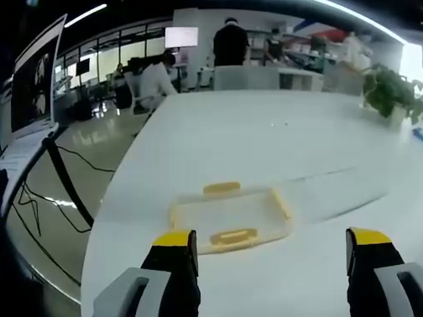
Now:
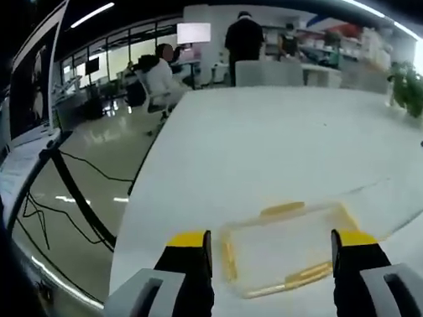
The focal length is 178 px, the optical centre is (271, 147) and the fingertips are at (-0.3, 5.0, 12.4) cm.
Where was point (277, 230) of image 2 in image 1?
[216, 206]
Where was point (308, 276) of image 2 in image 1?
[230, 240]
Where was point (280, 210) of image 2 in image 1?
[219, 189]
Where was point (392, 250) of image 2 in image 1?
[334, 231]
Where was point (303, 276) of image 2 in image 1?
[224, 239]
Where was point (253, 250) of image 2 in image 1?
[192, 219]
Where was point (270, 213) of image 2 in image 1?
[211, 191]
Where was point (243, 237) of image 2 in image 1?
[187, 210]
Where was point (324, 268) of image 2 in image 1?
[244, 236]
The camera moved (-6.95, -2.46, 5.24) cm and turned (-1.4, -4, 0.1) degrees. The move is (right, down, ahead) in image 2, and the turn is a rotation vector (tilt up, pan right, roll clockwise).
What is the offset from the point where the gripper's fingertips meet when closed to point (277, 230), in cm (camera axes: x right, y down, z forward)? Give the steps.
Match in image 1: (216, 206)
Lens distortion: too large to triangulate
Depth by eye ≈ 22.2 cm
Right of the camera ≈ 0.9 cm
Down from the camera ≈ 11.1 cm
Offset = (right, down, depth) − fingertips = (0.9, 11.1, 22.2) − (-0.3, 5.0, 12.4) = (1.2, 6.1, 9.8) cm
Between the fingers? no
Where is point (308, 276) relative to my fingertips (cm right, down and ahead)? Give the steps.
Match in image 1: (230, 240)
Lens distortion: too large to triangulate
Depth by eye ≈ 14.8 cm
Right of the camera ≈ 3.9 cm
Down from the camera ≈ 13.5 cm
Offset = (right, down, depth) − fingertips = (3.9, 13.5, 14.8) − (-0.3, 5.0, 12.4) = (4.2, 8.5, 2.4) cm
Between the fingers? no
